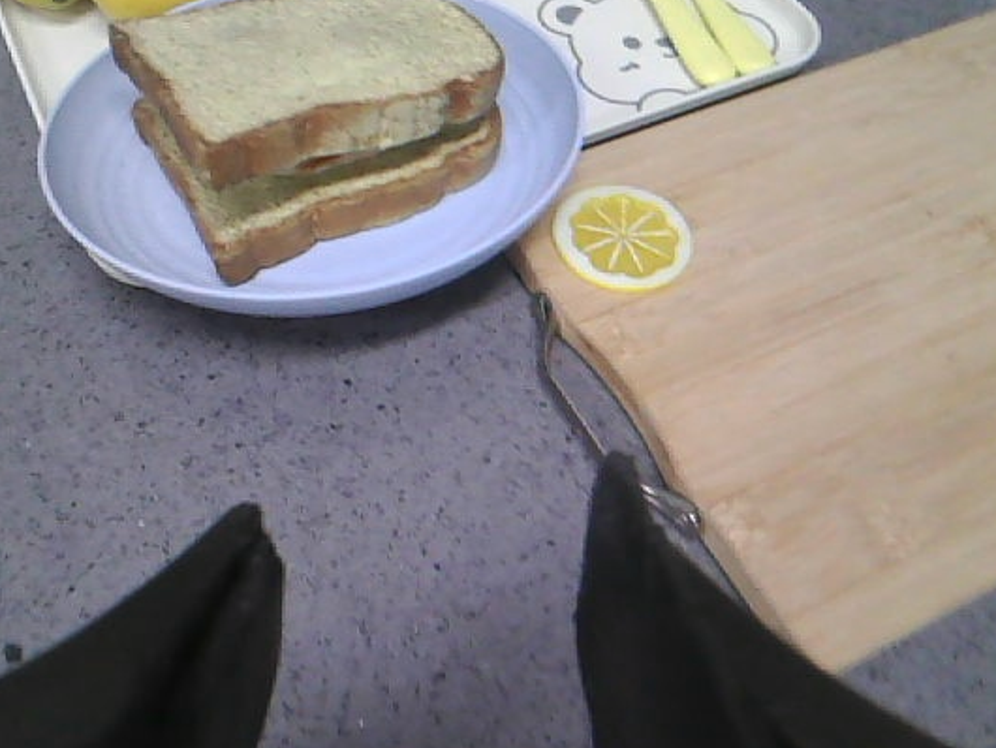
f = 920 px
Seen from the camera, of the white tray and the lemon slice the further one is the white tray.
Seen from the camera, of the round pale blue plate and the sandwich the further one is the round pale blue plate.
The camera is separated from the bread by 36 centimeters.
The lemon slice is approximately 6 centimeters in width.
